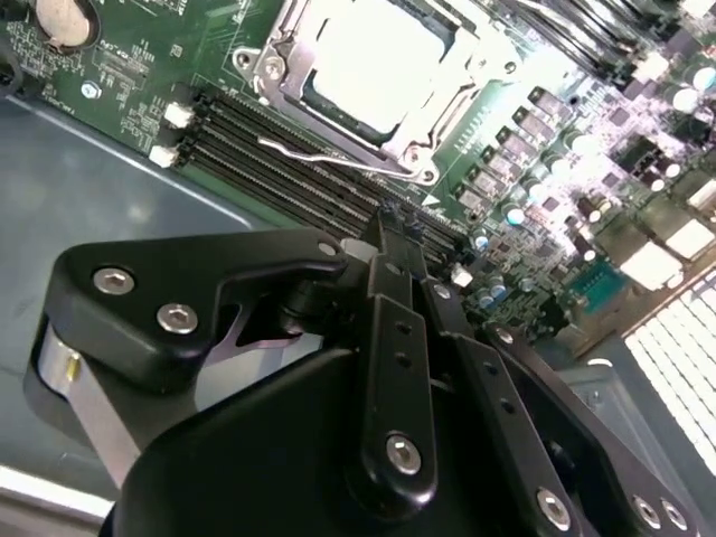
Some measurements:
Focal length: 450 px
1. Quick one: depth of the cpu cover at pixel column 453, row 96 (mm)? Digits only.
183
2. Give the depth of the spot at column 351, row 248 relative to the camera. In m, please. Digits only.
0.129
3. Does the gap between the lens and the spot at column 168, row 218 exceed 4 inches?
yes
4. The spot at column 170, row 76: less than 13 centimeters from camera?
no
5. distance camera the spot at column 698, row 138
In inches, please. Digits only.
7.0
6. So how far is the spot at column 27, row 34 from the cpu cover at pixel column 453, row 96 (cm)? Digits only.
17.7
